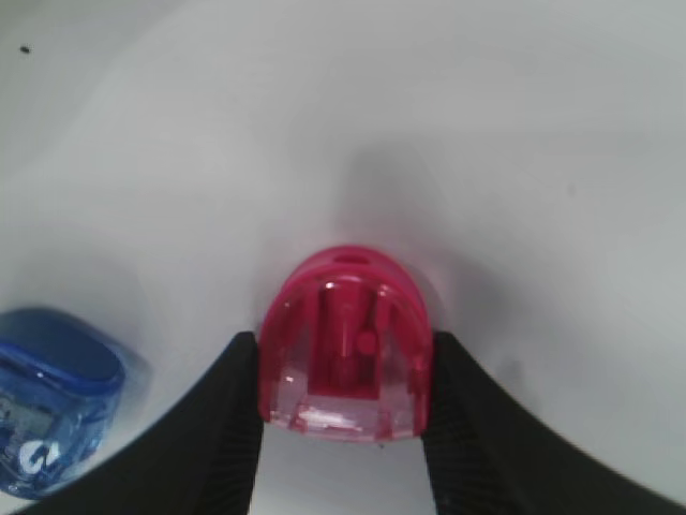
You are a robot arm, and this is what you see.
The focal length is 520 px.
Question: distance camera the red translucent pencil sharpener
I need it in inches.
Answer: 4.2 in

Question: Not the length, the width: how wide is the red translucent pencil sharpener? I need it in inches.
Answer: 1.4 in

